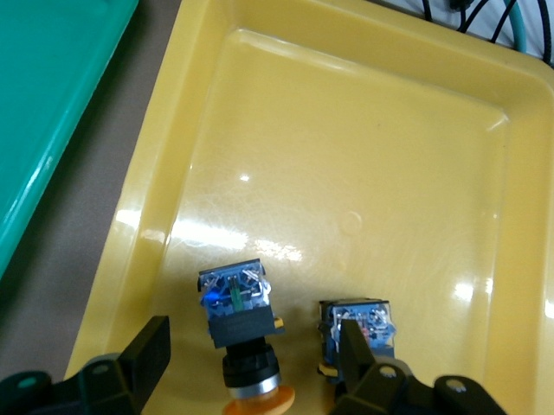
The green tray at [58, 43]: does the gripper go up or down in its camera picture to point straight at it? up
How far off is the yellow tray at [360, 146] from the hand's fingertips (inches)? Digits only. 5.4
Please report the distance between the lens and the green tray at [58, 43]. Answer in inches. Digits only. 7.9
The green tray at [58, 43] right of the gripper? No
